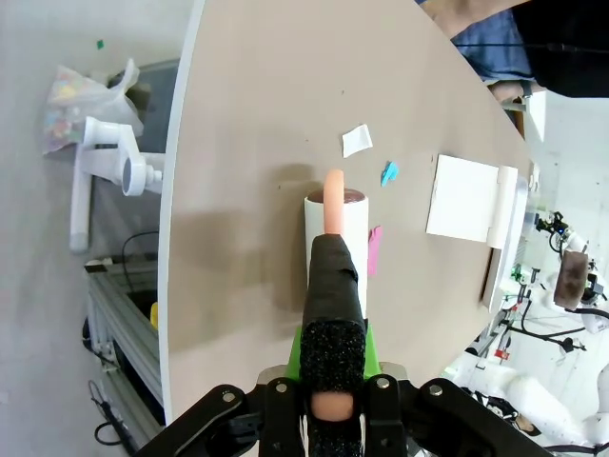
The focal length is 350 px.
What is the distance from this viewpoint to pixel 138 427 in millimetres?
620

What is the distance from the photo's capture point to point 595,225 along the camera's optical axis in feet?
8.862

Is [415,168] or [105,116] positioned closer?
[415,168]

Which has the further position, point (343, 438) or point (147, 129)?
point (147, 129)

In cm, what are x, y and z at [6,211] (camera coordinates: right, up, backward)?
(-78.0, 5.8, -65.9)

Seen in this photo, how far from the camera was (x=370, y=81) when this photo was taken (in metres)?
0.280

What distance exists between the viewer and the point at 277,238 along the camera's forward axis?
0.796ft

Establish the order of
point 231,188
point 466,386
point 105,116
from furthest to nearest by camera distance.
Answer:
1. point 466,386
2. point 105,116
3. point 231,188

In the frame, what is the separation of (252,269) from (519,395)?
1039 mm

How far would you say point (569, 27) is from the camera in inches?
15.87

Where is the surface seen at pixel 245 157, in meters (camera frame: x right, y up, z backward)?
(-0.037, 0.047, -0.208)

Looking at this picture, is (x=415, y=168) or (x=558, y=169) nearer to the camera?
(x=415, y=168)

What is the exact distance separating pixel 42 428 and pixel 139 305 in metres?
0.634

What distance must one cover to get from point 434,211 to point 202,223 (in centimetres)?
31.7

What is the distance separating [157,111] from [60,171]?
352 mm

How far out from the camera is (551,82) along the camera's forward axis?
54.6 centimetres

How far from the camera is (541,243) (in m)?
2.775

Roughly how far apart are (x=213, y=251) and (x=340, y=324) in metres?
0.126

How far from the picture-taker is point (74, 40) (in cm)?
68.6

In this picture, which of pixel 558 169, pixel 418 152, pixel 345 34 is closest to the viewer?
pixel 345 34

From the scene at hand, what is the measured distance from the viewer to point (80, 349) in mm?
867

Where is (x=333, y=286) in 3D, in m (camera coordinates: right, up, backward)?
(0.010, -0.019, -0.123)

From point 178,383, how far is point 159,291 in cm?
6.6
